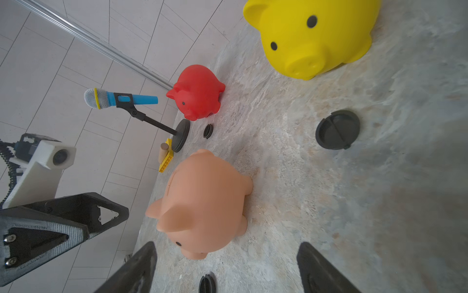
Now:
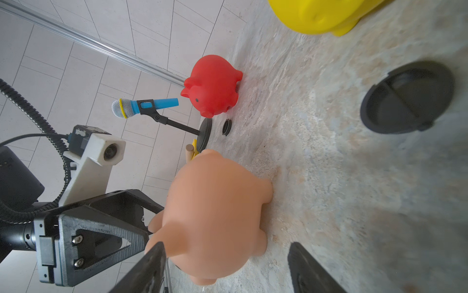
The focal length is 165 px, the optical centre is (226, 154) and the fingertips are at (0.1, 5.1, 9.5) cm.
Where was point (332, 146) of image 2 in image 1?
[297, 154]
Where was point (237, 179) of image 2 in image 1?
[230, 173]
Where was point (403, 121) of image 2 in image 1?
[337, 142]
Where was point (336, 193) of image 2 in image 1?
[299, 185]
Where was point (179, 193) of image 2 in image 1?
[181, 183]
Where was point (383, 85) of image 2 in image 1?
[328, 119]
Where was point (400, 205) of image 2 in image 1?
[333, 190]
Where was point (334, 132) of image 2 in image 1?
[299, 145]
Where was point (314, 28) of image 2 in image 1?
[292, 75]
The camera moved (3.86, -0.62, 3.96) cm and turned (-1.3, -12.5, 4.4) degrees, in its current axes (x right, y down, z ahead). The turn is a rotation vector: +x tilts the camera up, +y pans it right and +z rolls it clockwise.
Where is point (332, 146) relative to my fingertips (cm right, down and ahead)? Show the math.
In image 1: (297, 154)
Lens distortion: small
Without the rotation = (297, 154) rotated by (1.3, 12.5, -4.4) degrees = (345, 142)
Shift in x = 345 - 332 = 13 px
Pixels from centre = 345 - 226 = 119 px
Depth = (focal length × move right - pixels from centre × move ahead) / shift = (165 × 3.86 - 119 × 3.96) / 13 = (636.9 - 471.24) / 13 = 165.66 / 13 = 12.7 cm
Right of the camera = (x - centre x) × depth / focal length = (332 - 226) × 12.7 / 165 = 8.2 cm
Down from the camera = (y - centre y) × depth / focal length = (146 - 154) × 12.7 / 165 = -0.6 cm
Offset = (right, down, depth) - fingertips = (8.2, -0.6, 12.7) - (0.1, 5.1, 9.5) = (8.1, -5.7, 3.2) cm
Between the fingers? no
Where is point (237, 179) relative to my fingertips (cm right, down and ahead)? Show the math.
In image 1: (230, 173)
Lens distortion: small
Without the rotation = (230, 173) rotated by (1.3, 12.5, -4.4) degrees = (268, 168)
Shift in x = 268 - 237 = 31 px
Pixels from centre = 268 - 226 = 42 px
Depth = (focal length × move right - pixels from centre × move ahead) / shift = (165 × 3.86 - 42 × 3.96) / 31 = (636.9 - 166.32) / 31 = 470.58 / 31 = 15.2 cm
Right of the camera ≈ 1.0 cm
Down from the camera ≈ 2.1 cm
Offset = (right, down, depth) - fingertips = (1.0, 2.1, 15.2) - (0.1, 5.1, 9.5) = (0.9, -3.0, 5.7) cm
Between the fingers? no
